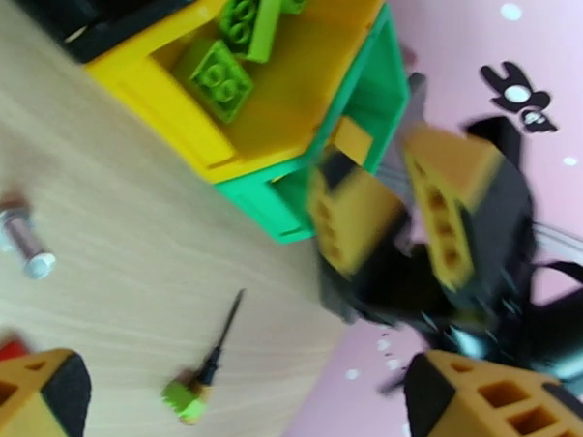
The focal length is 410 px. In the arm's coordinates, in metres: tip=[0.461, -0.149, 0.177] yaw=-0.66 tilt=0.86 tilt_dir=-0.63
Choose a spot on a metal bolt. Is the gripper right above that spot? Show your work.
Metal bolt: at (14, 234)
Going straight down, the gripper lands at: (8, 179)
Offset right in the picture ≈ -0.010 m
Offset up in the picture ≈ -0.019 m
Picture right, in the arm's axes = (cos(yaw), sin(yaw)) = (cos(-0.66), sin(-0.66)) = (0.790, -0.613)
Picture up, in the arm's axes = (-sin(yaw), cos(yaw)) = (0.613, 0.790)
Move = offset right * picture right + offset up * picture up = -0.010 * (0.790, -0.613) + (-0.019) * (0.613, 0.790) = (-0.020, -0.009) m
New position = tip + move = (0.461, -0.149) + (-0.020, -0.009) = (0.441, -0.158) m
Length of the move = sqrt((-0.020)^2 + (-0.009)^2) = 0.022 m
Lined up (within 0.02 m)? 0.022 >= 0.02, so no
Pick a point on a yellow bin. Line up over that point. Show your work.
Yellow bin: at (319, 40)
Going straight down, the gripper lands at: (8, 179)
Offset right in the picture ≈ 0.201 m
Offset up in the picture ≈ 0.052 m
Picture right, in the arm's axes = (cos(yaw), sin(yaw)) = (cos(-0.66), sin(-0.66)) = (0.790, -0.613)
Picture up, in the arm's axes = (-sin(yaw), cos(yaw)) = (0.613, 0.790)
Move = offset right * picture right + offset up * picture up = 0.201 * (0.790, -0.613) + 0.052 * (0.613, 0.790) = (0.191, -0.082) m
New position = tip + move = (0.461, -0.149) + (0.191, -0.082) = (0.652, -0.231) m
Length of the move = sqrt(0.191^2 + (-0.082)^2) = 0.208 m
Already lined up (within 0.02 m)? 0.208 >= 0.02, so no
